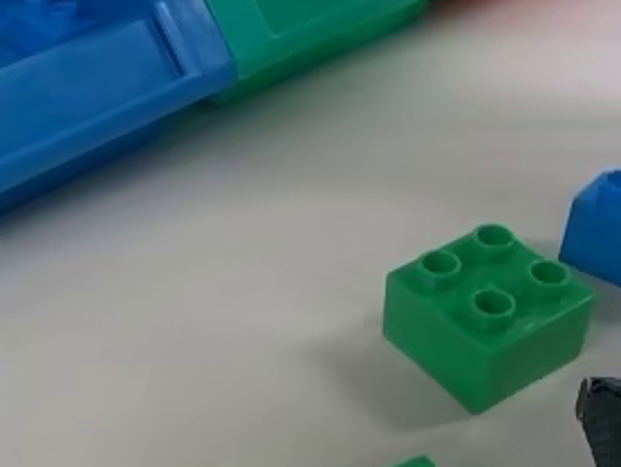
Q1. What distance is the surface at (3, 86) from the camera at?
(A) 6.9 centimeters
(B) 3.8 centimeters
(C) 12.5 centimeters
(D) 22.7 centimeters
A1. D

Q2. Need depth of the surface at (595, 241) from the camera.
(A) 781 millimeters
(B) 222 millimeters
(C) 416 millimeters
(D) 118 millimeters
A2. B

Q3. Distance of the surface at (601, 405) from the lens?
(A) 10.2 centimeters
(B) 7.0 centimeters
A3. A

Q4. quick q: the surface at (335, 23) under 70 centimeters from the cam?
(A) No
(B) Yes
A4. B

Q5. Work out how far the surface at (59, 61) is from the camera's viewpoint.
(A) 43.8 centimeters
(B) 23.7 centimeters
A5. B

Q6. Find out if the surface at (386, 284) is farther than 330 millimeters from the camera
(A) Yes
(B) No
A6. B

